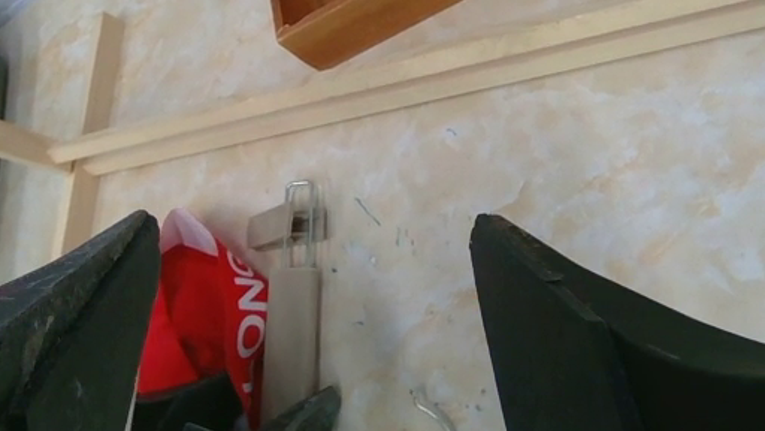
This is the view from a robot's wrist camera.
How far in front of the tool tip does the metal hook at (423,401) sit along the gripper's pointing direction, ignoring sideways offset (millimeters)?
Approximately 26 millimeters.
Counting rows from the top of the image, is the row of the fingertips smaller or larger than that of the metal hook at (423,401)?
The row number is smaller for the fingertips.
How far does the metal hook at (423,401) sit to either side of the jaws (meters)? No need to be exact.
0.05 meters right or so.
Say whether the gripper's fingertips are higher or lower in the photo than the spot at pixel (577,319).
The gripper's fingertips are higher in the photo.
